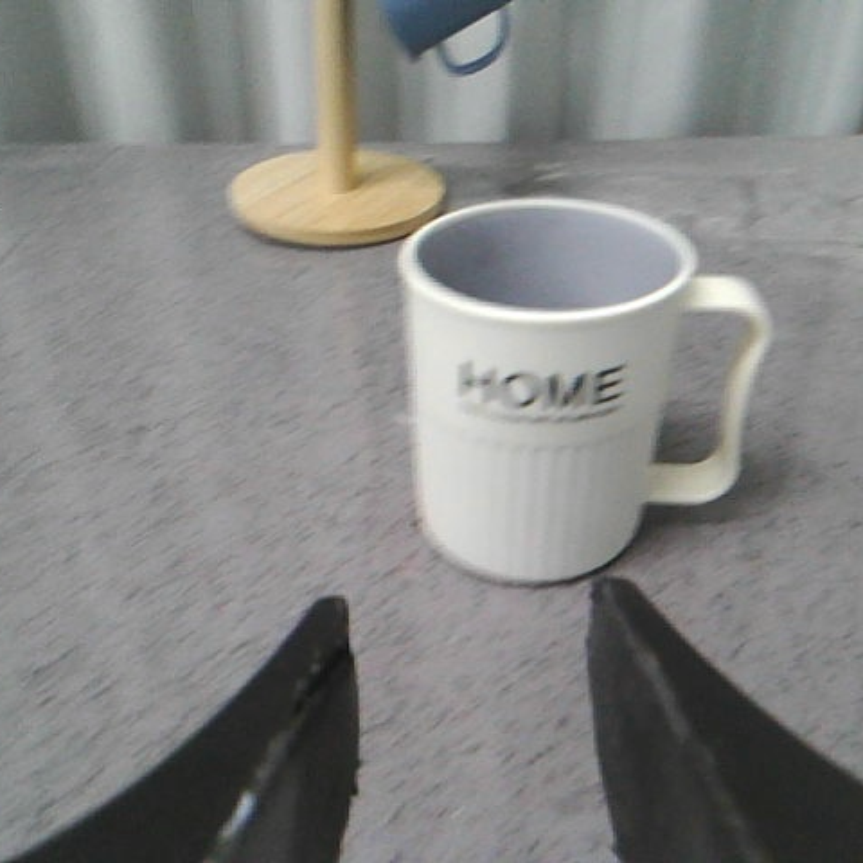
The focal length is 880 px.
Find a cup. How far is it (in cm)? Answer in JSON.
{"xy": [511, 480], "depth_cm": 25.8}
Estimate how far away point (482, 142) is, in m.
0.704
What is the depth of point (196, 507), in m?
0.312
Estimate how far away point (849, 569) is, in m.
0.288
